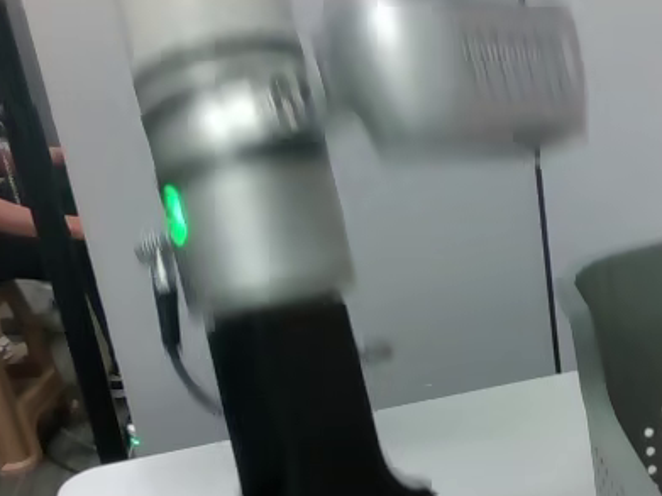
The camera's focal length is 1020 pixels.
**Is point (22, 393) in excess of 500 cm from the lens? True or false?**
false

**Estimate how far from the lens point (14, 198) is. Use centimetres. Roughly is fine. Reply in plain English.**
Around 224 cm.

**Distance of point (51, 339) from the lens, in centimetres? Roughly is fine. Reply in plain English.**
The camera is 281 cm from point (51, 339).

**So how far away from us is point (420, 341) in this picture, in centimetres? Roughly is fine. Reply in plain English.**
Maybe 90 cm.

**What's the range from the camera to point (476, 369), in centimetres? Roughly is fine. Reply in plain English.**
Roughly 92 cm.

